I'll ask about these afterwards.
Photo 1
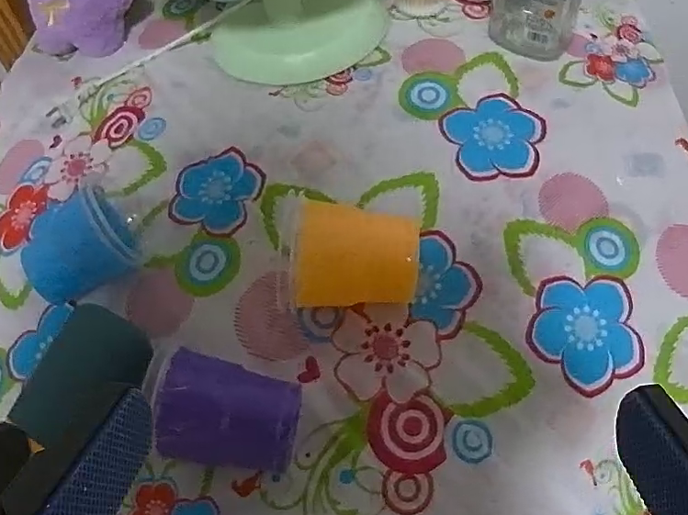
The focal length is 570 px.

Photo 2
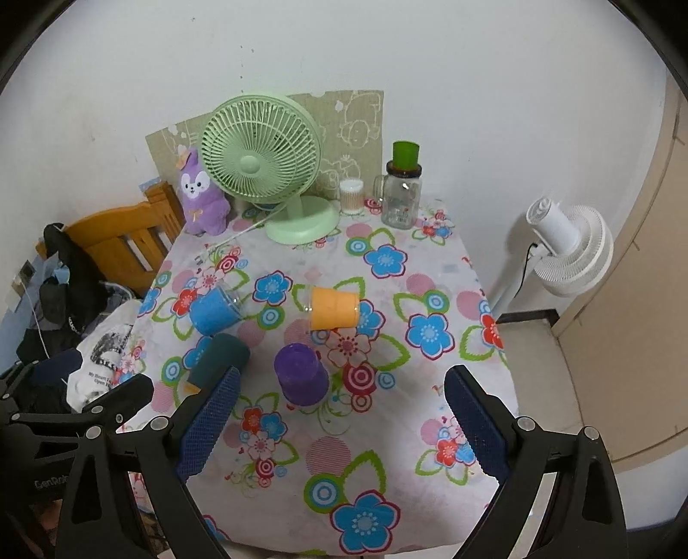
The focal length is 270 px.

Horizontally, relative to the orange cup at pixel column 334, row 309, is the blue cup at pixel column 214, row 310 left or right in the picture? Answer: left
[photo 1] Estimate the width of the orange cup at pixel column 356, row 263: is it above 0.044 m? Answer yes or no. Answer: yes
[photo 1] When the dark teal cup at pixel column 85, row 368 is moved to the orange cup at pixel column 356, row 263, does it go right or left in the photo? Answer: right
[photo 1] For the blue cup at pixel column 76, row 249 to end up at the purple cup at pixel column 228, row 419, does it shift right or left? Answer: right
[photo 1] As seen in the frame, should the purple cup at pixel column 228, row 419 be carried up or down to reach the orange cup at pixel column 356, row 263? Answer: up
